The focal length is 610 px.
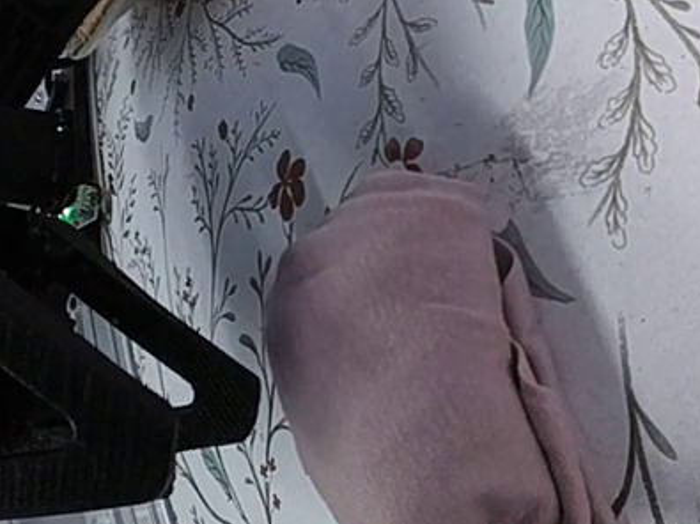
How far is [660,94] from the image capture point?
90 millimetres

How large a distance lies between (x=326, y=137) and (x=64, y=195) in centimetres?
25.0

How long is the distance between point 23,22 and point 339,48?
8.4 centimetres

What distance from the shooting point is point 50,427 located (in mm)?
133

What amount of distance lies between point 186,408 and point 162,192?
0.14 m

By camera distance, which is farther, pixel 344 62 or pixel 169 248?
pixel 169 248

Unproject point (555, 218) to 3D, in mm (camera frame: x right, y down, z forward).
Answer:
(37, -8, 105)

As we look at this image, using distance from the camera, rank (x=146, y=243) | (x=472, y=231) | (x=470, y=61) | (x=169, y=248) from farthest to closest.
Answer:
(x=146, y=243), (x=169, y=248), (x=470, y=61), (x=472, y=231)

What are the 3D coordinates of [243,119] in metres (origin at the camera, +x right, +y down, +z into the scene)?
(-0.036, -0.047, 0.197)

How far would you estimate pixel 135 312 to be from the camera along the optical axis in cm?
13.3

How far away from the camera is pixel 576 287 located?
0.331 feet

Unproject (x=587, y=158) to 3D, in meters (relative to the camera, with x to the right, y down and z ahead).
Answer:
(0.042, -0.019, 0.101)

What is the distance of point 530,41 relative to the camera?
0.11 m

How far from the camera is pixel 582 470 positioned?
0.303 ft

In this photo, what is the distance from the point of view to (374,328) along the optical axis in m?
0.09

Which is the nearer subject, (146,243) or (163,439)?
(163,439)

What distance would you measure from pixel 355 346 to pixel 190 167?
158 millimetres

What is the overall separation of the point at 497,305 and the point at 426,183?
25 millimetres

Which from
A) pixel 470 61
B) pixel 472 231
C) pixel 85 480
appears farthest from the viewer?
pixel 470 61

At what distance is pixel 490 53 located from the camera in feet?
0.39

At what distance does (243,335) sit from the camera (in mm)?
185

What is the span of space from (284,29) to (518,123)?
101 millimetres
